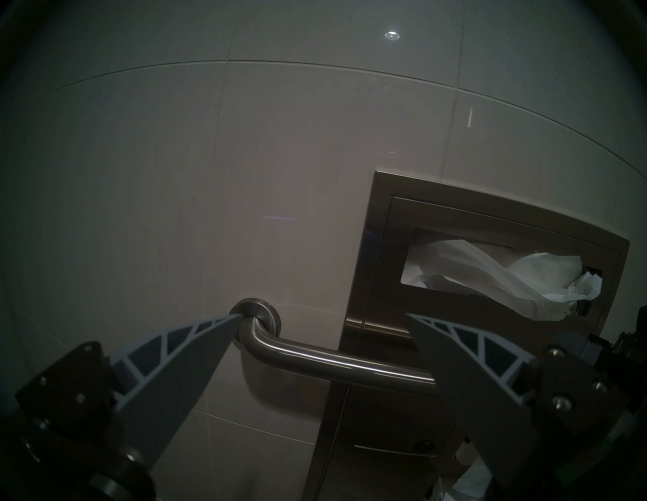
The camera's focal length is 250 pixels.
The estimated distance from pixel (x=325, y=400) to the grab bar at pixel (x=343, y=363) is 14.1 centimeters.
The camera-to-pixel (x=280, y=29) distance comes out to 27.3 centimeters.
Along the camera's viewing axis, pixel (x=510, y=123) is 26.6 centimeters out.
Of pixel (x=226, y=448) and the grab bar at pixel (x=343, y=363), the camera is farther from pixel (x=226, y=448).
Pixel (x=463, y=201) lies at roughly 28.9 centimeters from the camera.
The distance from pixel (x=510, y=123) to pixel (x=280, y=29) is 31.6 centimeters.
